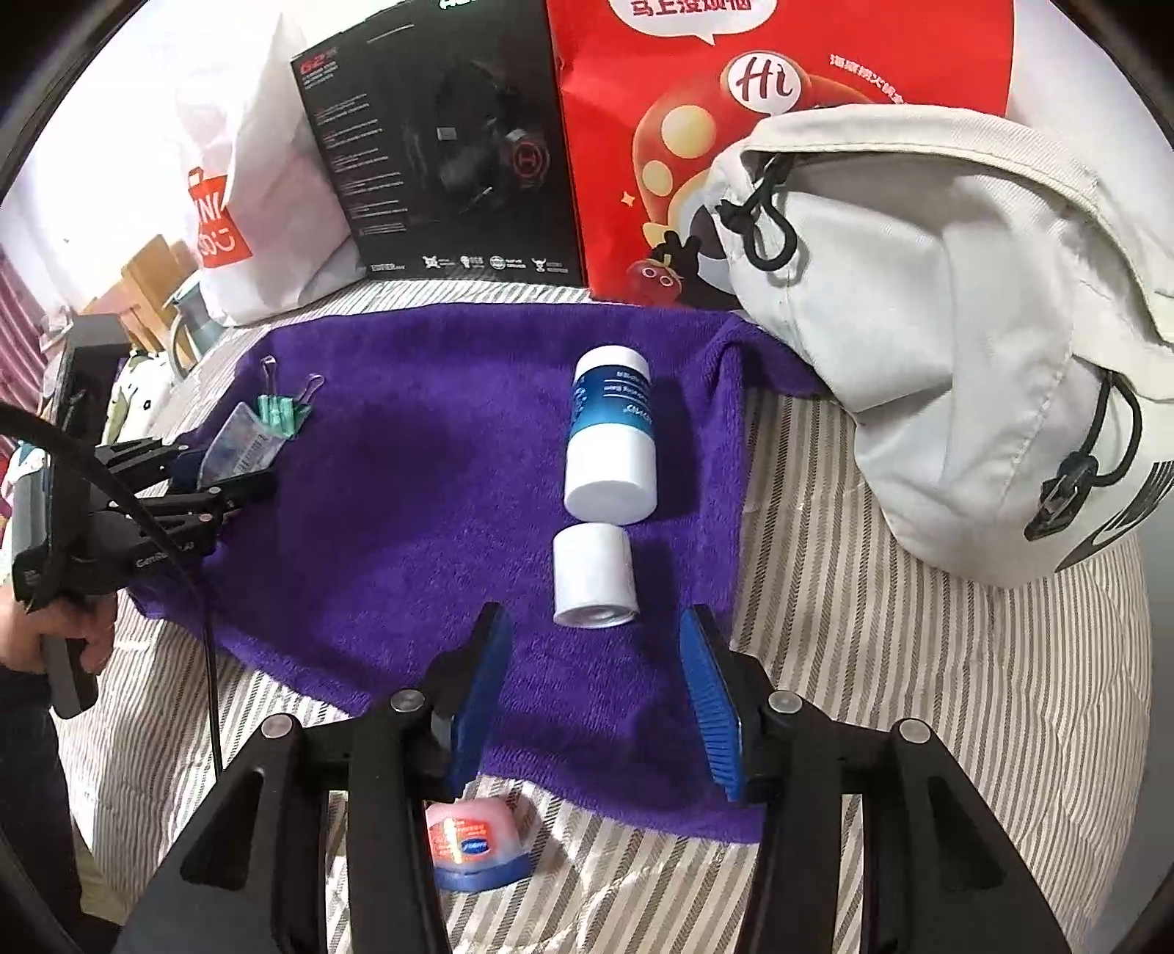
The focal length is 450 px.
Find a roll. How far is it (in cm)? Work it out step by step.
Position in the image: (593, 555)
Opposite edges: (554, 576), (633, 575)
Span in pixels = √((633 - 554)² + (576 - 575)²) = 79 px
True span ≈ 2.8 cm
Depth = focal length · true span / span in pixels = 450 · 2.8 / 79 = 15.9 cm
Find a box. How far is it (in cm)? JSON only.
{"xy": [413, 194], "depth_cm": 25.2}
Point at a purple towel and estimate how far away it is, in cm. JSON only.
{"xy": [417, 505], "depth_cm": 20.5}
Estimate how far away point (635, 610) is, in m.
0.152
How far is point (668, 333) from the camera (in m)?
0.210
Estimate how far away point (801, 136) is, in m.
0.100
